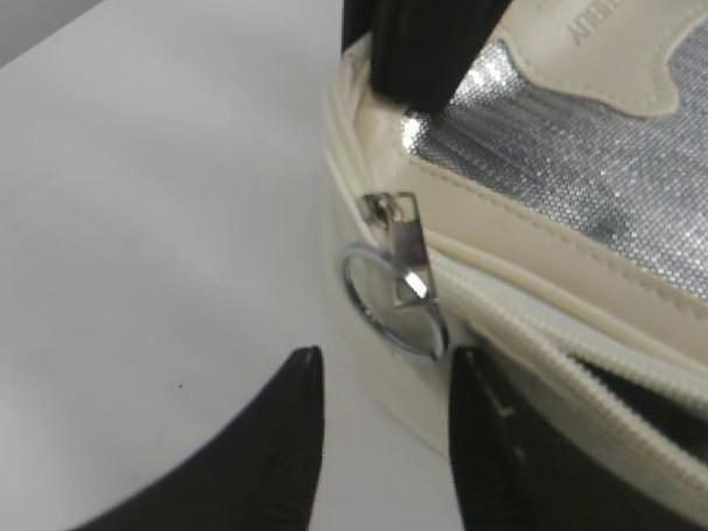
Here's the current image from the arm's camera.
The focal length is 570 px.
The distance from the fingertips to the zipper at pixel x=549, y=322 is four centimetres.
